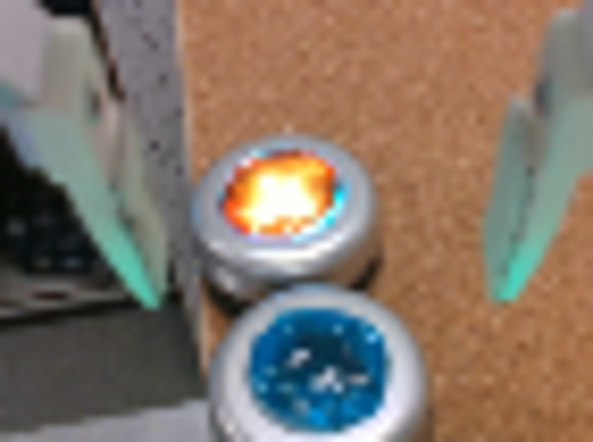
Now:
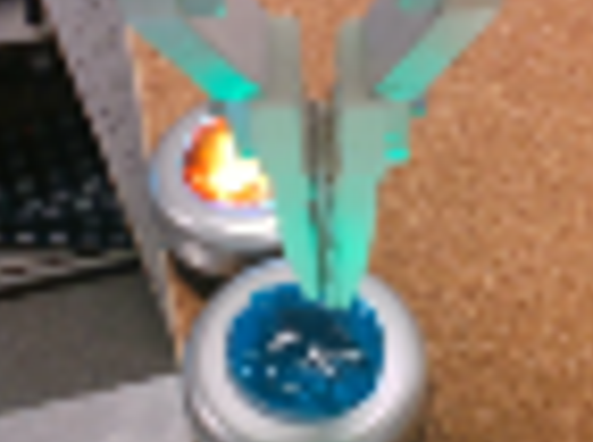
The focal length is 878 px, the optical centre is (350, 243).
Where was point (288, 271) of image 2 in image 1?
[308, 298]
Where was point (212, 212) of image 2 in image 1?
[245, 241]
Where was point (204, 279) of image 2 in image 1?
[234, 304]
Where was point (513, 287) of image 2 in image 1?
[516, 328]
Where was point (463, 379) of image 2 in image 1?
[464, 409]
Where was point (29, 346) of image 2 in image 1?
[65, 368]
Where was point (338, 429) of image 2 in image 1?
out of view
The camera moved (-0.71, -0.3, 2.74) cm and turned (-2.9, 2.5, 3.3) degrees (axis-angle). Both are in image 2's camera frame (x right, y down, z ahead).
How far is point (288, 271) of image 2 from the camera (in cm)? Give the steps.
In image 1: (308, 298)
Lens distortion: small
With the camera's turn undone = (308, 298) rotated by (2.9, -2.5, -3.3) degrees = (272, 257)
Disparity in x = 272 - 288 = -16 px
Pixels from centre = 272 - 350 = -78 px
Depth = (focal length * move right - pixels from centre * move ahead) / disparity = (878 * (-0.71) - (-78) * 2.74) / (-16) = (-623.38 - (-213.72)) / (-16) = -409.66 / (-16) = 25.6 cm
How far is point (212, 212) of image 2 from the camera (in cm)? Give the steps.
In image 1: (245, 241)
Lens distortion: small
With the camera's turn undone = (245, 241) rotated by (2.9, -2.5, -3.3) degrees = (205, 204)
Disparity in y = 204 - 212 = -8 px, too small to triangulate
Depth by eye: about 27.1 cm
